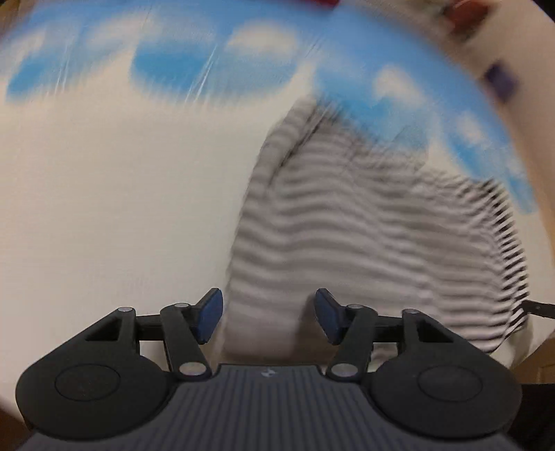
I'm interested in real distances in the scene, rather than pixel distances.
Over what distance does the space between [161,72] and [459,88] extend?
103.9cm

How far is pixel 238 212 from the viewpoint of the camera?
25.2 centimetres

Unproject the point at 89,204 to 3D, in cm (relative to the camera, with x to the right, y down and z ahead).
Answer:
(-18.1, -2.7, 21.1)

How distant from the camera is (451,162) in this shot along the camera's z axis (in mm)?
415

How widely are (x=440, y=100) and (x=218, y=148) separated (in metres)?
0.664

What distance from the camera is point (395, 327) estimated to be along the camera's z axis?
84 millimetres

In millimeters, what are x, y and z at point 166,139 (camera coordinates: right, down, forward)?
(-118, -105, 263)

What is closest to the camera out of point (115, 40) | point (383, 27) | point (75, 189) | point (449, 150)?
point (75, 189)

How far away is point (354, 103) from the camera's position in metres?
0.389

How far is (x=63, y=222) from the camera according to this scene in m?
0.197

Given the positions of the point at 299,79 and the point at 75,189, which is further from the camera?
the point at 299,79

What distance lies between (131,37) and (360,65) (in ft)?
1.598

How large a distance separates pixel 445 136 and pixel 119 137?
0.611m

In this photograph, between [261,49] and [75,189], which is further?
[261,49]

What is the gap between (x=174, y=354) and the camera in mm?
65

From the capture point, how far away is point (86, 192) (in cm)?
21.5

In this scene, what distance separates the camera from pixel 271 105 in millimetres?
329

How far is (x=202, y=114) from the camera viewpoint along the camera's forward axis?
0.291m

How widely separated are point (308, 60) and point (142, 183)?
390 mm

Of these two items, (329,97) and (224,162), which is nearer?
(224,162)

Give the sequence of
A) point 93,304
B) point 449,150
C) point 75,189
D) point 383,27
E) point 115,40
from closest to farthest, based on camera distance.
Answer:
point 93,304 < point 75,189 < point 115,40 < point 449,150 < point 383,27

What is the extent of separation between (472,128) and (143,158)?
83.1 centimetres

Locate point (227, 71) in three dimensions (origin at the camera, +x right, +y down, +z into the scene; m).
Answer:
(-0.066, -0.245, 0.338)
